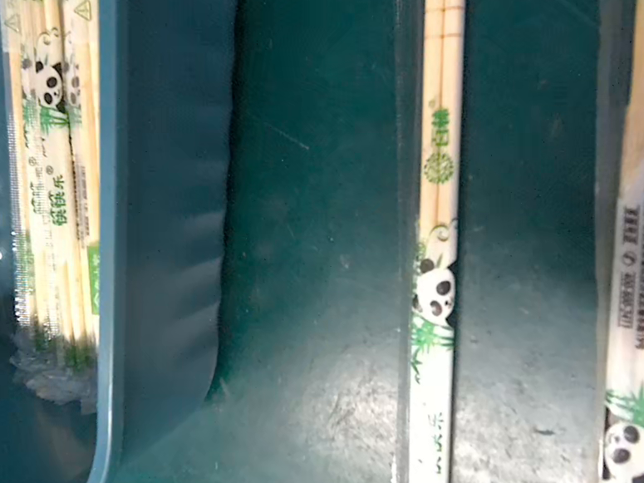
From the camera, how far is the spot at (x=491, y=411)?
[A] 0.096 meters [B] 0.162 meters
[B] 0.162 meters
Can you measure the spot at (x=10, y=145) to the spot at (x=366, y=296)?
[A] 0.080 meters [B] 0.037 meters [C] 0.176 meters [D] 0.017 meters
[C] 0.176 meters
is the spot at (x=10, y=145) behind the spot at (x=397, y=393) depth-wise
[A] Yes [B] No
[A] Yes
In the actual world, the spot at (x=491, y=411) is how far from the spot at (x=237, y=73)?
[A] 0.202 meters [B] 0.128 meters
[B] 0.128 meters
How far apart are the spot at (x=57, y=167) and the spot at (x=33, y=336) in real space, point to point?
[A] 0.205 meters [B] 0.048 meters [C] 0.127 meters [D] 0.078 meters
[D] 0.078 meters
